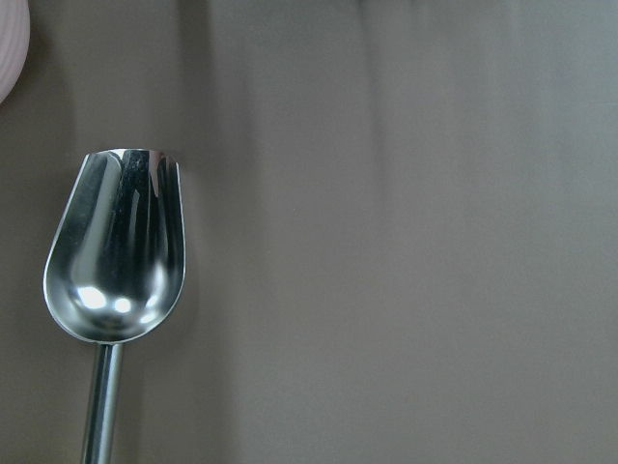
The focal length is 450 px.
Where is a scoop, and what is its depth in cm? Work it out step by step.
Position in the image: (114, 270)
Edges: (43, 280), (162, 322)
Apparent size = √((162 - 43)² + (322 - 280)²) = 126 px
Real size ≈ 8.7 cm
Distance from the camera = focal length × real size / apparent size = 450 × 8.7 / 126 = 31.1 cm
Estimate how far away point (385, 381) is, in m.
0.352
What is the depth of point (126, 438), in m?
0.346
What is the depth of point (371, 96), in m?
0.356
